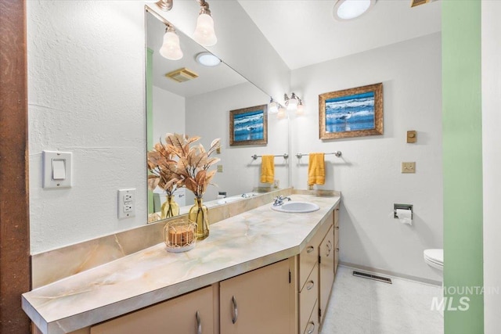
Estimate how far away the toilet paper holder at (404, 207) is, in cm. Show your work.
Endpoints: (393, 211), (412, 211)
Real size ≈ 19.8 cm
Size in the image = 412 − 393 = 19 px
Focal length ≈ 200 px
Depth = focal length × real size / size in the image = 200 × 19.8 / 19 = 208.4 cm
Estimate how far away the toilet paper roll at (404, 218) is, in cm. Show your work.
Endpoints: (396, 214), (412, 214)
Real size ≈ 16.0 cm
Size in the image = 412 − 396 = 16 px
Depth = focal length × real size / size in the image = 200 × 16.0 / 16 = 200.0 cm
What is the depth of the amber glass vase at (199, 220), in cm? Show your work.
Endpoints: (196, 197), (200, 240)
Real size ≈ 22.0 cm
Size in the image = √((200 − 196)² + (240 − 197)²) = 43 px
Depth = focal length × real size / size in the image = 200 × 22.0 / 43 = 102.3 cm
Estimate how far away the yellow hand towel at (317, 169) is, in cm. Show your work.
Endpoints: (316, 152), (316, 185)
Real size ≈ 38.0 cm
Size in the image = 185 − 152 = 33 px
Depth = focal length × real size / size in the image = 200 × 38.0 / 33 = 230.3 cm
